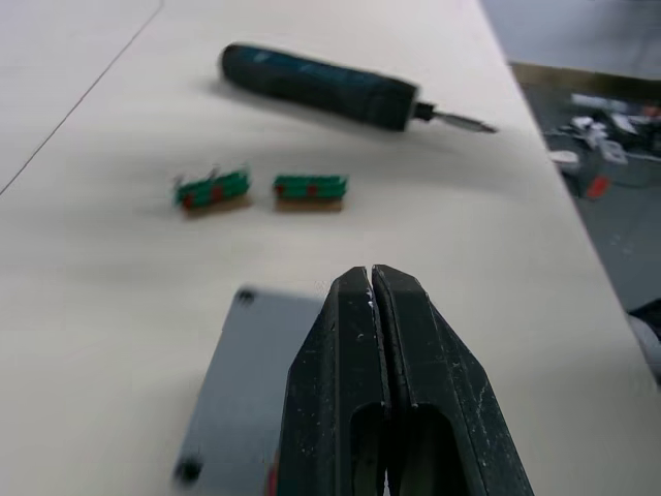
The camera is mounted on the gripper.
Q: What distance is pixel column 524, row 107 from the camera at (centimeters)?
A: 37.4 cm.
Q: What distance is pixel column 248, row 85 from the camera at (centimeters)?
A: 34.8 cm.
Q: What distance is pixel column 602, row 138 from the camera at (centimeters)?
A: 124.6 cm.
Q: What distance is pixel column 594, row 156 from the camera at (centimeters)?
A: 116.4 cm.
